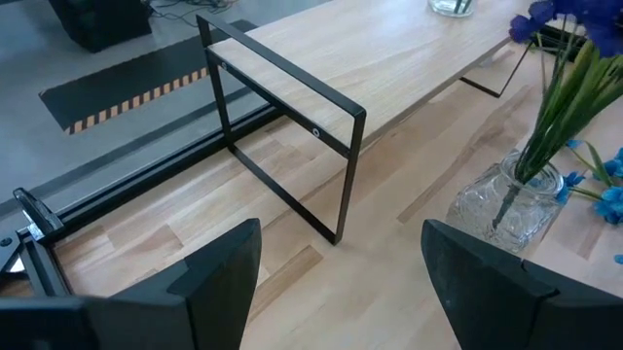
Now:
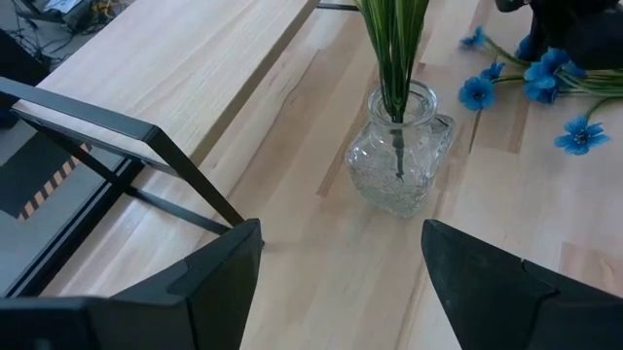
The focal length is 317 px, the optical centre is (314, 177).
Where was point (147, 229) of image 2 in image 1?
[240, 185]
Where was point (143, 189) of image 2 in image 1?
[243, 151]
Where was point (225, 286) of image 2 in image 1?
on the gripper
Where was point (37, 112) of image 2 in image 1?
[233, 56]
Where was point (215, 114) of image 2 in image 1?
[381, 119]
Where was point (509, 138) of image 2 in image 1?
[582, 243]
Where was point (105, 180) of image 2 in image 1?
[220, 130]
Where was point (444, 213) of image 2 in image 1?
hidden
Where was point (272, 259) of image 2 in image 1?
[342, 255]
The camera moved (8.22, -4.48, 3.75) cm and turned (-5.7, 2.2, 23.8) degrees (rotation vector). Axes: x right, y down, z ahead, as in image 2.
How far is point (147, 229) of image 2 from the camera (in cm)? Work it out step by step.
Same point in image 1: (240, 185)
Lens distortion: small
With the camera's turn undone = (240, 185) rotated by (5.7, -2.2, -23.8) degrees = (231, 186)
Disparity in x = 231 - 147 = 84 px
Pixels from centre = 231 - 314 = -83 px
Depth = (focal length * move right - pixels from centre * move ahead) / disparity = (317 * 8.22 - (-83) * 3.75) / 84 = (2605.74 - (-311.25)) / 84 = 2916.99 / 84 = 34.7 cm
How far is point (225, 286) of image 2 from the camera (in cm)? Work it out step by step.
Same point in image 1: it moves with the camera, so can't triangulate
Depth ≈ 7.3 cm
